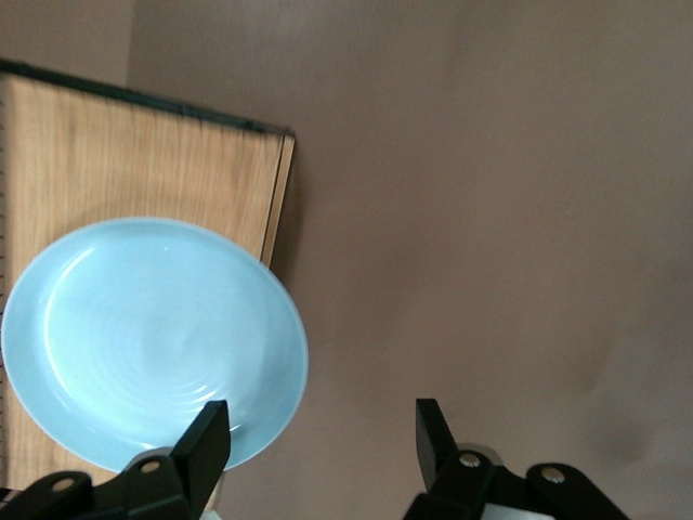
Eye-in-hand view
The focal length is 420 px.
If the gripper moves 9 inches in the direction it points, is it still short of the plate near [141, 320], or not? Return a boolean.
false
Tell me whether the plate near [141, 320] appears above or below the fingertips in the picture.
above
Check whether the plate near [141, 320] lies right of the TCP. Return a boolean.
false
